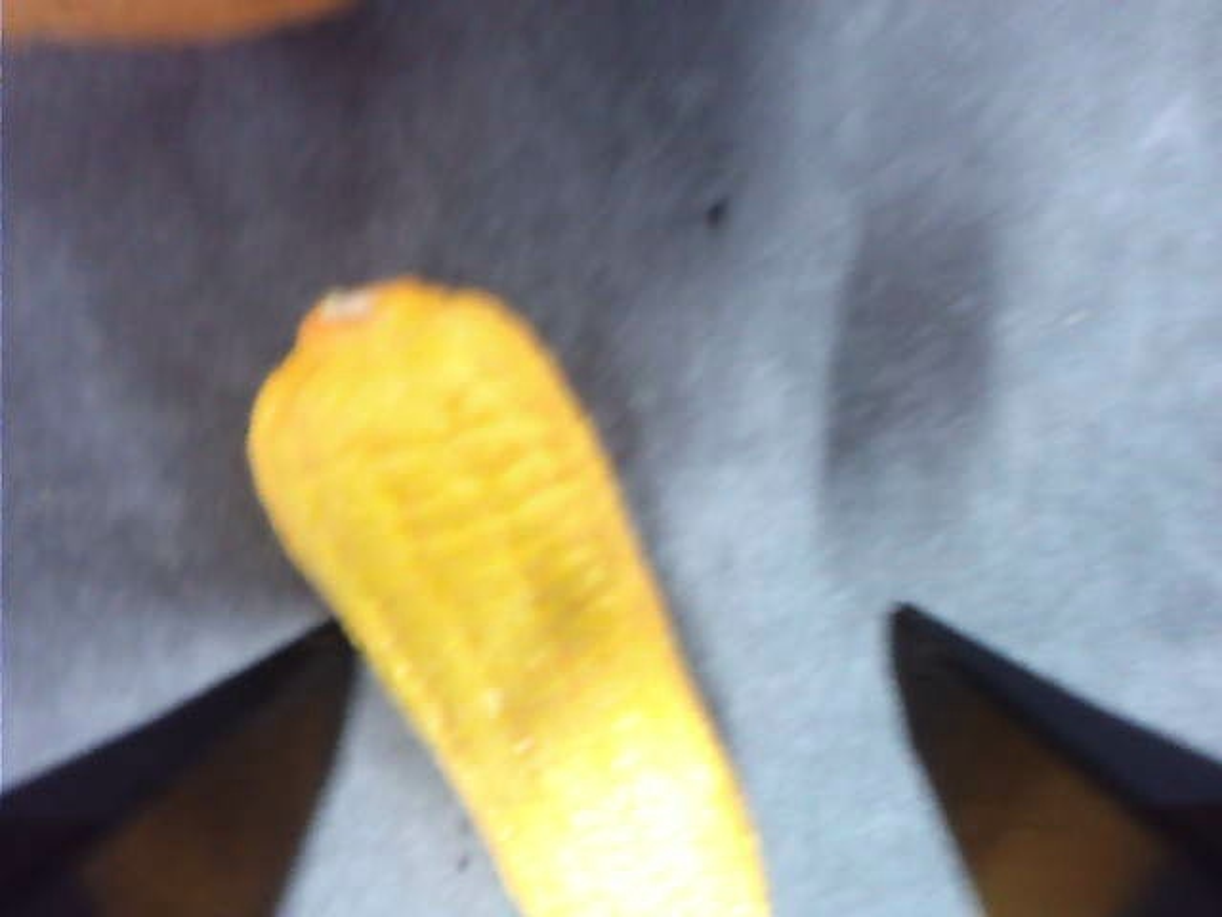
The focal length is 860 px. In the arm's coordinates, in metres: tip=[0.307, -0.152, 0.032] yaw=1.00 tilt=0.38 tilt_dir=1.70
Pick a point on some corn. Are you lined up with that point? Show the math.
Corn: pixel (495, 614)
Spot straight below the gripper: (585, 594)
Gap right in the picture ~ -0.022 m
Gap up in the picture ~ 0.010 m, ignoring height (the point only appears below the landing spot because of the viewpoint)
Picture right, in the arm's axes = (cos(yaw), sin(yaw)) = (cos(1.00), sin(1.00)) = (0.540, 0.841)
Picture up, in the arm's axes = (-sin(yaw), cos(yaw)) = (-0.841, 0.540)
Move = gap right * picture right + gap up * picture up = -0.022 * (0.540, 0.841) + 0.010 * (-0.841, 0.540) = (-0.020, -0.013) m
Target = tip + move = (0.307, -0.152) + (-0.020, -0.013) = (0.287, -0.165) m
Distance to move = sqrt((-0.020)**2 + (-0.013)**2) = 0.024 m
Lined up (within 0.02 m)? 0.024 >= 0.02, so no
